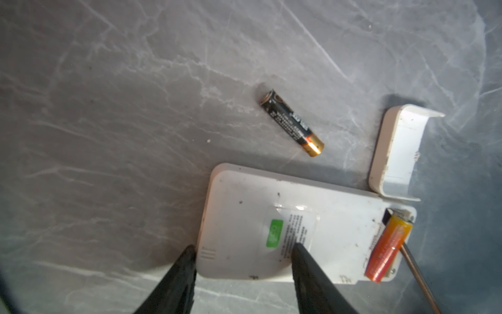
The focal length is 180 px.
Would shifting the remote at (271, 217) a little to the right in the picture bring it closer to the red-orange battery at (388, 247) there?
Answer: yes
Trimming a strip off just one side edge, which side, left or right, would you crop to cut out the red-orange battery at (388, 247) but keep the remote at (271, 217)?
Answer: right
